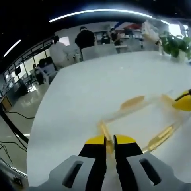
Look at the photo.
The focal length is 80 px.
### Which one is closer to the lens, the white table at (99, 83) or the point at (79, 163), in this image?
It looks like the point at (79, 163) is nearer.

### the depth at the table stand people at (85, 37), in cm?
The camera is 154.2 cm from the table stand people at (85, 37).

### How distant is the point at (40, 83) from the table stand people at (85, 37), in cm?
It's about 251.2 cm.

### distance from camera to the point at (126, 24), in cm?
283.5 cm or so.

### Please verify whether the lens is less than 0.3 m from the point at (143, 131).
Yes.

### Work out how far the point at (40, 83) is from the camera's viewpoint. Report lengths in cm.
285.1 cm from the camera.

